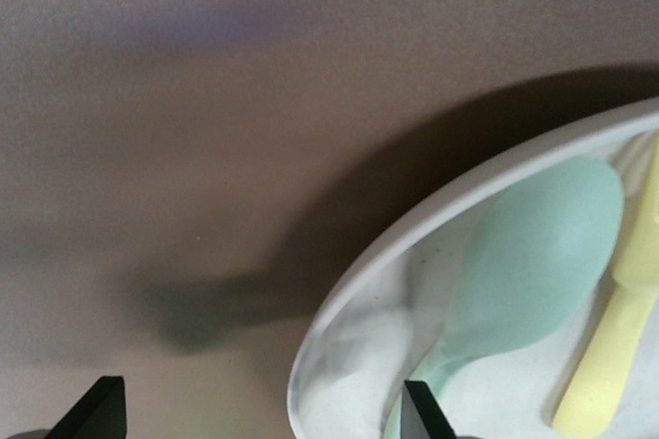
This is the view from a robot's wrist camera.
1. how much do we translate the arm in the plane normal to the approach direction to target the fork
Round it.
right by 4 inches, up by 2 inches
2. The spoon or the plate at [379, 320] — which is the hand nearer to?
the plate
